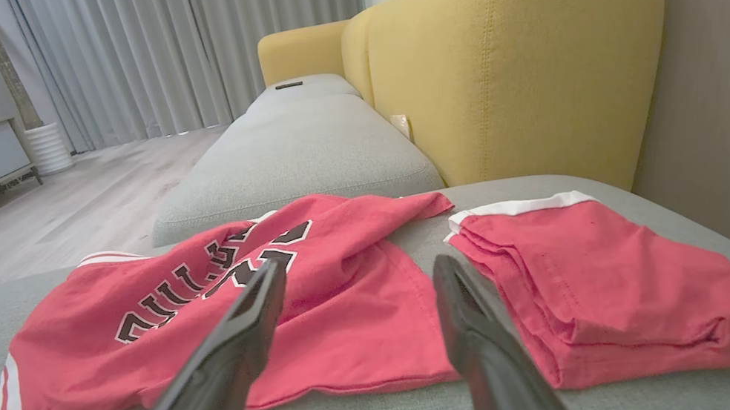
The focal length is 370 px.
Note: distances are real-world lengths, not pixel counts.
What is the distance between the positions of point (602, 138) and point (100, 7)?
13.101 ft

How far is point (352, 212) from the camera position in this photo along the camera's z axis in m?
0.33

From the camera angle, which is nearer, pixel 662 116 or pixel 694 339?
pixel 694 339

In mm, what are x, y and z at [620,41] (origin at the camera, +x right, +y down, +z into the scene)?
(368, -235, 548)

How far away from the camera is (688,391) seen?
0.18 m

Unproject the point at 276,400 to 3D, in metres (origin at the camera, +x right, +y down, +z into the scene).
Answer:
(-0.051, 0.113, 0.200)

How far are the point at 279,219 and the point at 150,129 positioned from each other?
3876mm

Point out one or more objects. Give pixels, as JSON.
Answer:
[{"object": "jersey", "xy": [193, 334]}]

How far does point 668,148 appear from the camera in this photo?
593 millimetres

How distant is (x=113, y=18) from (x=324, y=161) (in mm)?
3591

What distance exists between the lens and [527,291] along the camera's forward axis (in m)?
0.23

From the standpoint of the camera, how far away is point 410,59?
88.8 cm

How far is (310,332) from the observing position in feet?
0.77

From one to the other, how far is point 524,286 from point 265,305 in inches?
7.53

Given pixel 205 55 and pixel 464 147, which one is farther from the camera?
pixel 205 55

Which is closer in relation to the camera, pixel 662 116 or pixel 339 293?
pixel 339 293

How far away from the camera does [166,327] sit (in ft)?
0.75

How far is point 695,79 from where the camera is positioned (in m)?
0.54
